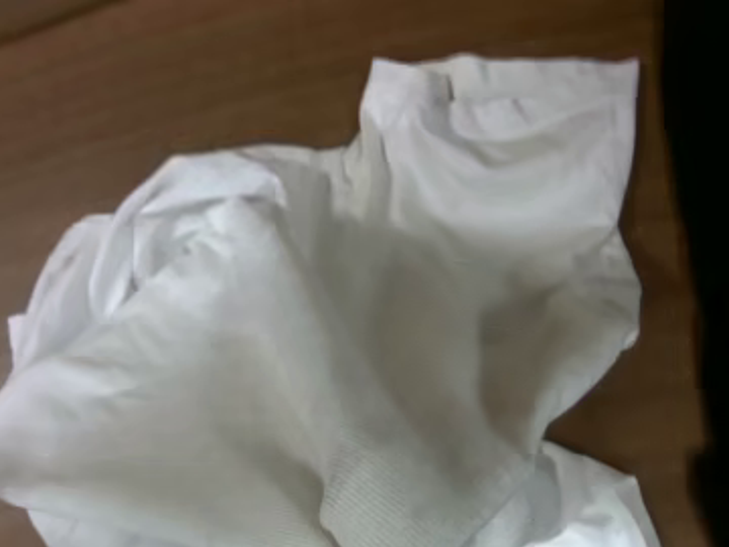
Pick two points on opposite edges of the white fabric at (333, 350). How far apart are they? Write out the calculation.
Actual size ≈ 40.3 cm
Endpoints: (15, 364), (632, 338)
Size in pixels = √((632 − 15)² + (364 − 338)²) = 618 px
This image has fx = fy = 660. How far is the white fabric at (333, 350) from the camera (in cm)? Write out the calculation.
Distance = focal length × actual size / size in pixels = 660 × 40.3 / 618 = 43.0 cm
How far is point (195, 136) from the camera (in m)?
0.45
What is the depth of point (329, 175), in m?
0.42
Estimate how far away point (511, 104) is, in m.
0.39
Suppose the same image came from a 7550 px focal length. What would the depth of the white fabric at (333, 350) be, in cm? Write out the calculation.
Distance = focal length × actual size / size in pixels = 7550 × 40.3 / 618 = 492.3 cm
